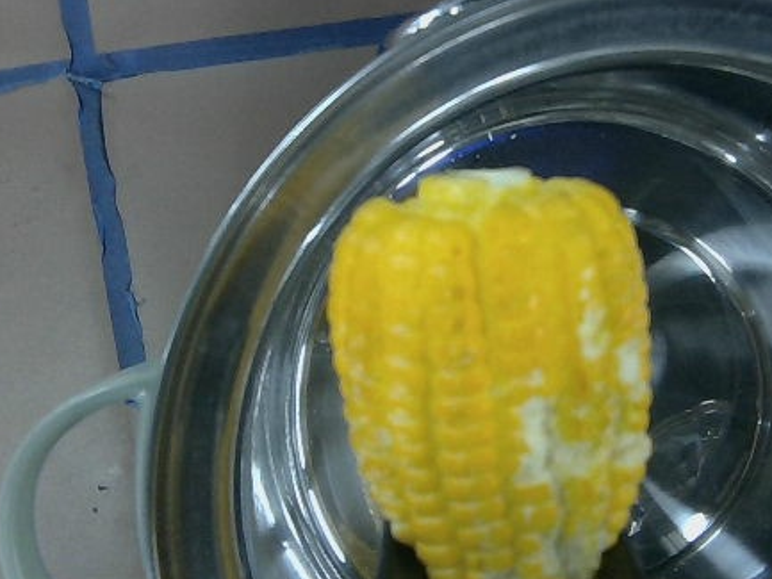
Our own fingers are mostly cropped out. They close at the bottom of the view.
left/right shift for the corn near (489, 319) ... 0.4 cm left
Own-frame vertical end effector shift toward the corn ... up
